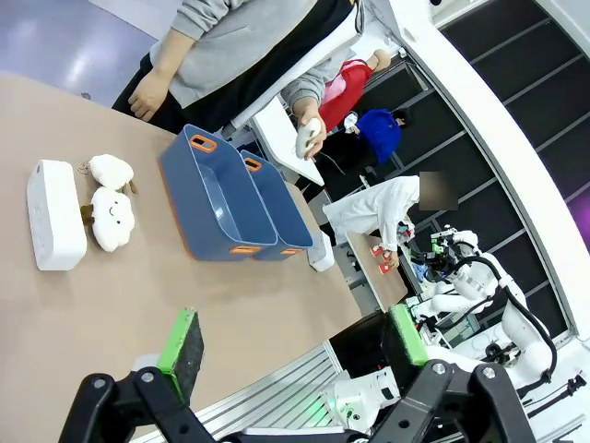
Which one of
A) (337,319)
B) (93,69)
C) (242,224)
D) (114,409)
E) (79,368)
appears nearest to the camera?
(114,409)

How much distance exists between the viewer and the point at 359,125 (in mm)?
3170

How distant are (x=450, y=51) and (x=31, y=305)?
214.00 inches

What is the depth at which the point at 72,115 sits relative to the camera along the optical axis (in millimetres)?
489

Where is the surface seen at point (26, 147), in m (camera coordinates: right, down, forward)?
(-0.404, -0.119, 0.376)

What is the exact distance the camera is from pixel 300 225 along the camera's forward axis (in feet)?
3.032

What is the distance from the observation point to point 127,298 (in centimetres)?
43.0

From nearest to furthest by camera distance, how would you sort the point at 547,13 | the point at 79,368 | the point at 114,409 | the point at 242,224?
the point at 114,409
the point at 79,368
the point at 242,224
the point at 547,13

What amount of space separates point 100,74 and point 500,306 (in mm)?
5007

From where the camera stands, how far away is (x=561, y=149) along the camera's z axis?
3379 millimetres

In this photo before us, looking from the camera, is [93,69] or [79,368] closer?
[79,368]

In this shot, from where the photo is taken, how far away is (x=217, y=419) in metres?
0.600

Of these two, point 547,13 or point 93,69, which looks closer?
point 93,69

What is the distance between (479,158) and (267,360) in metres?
4.590

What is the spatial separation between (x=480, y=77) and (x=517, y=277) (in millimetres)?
2850

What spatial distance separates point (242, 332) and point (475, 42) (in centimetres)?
522.0

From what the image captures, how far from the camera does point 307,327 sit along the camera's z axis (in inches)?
32.57

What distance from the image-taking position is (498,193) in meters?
4.008

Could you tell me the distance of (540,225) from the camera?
3.560m

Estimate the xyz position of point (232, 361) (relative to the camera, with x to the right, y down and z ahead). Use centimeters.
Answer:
(-10.7, 23.4, 54.2)

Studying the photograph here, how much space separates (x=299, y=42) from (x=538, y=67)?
15.379 feet

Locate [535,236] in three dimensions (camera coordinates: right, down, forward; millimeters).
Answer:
(3190, 136, 3633)

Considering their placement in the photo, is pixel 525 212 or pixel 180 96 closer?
pixel 180 96
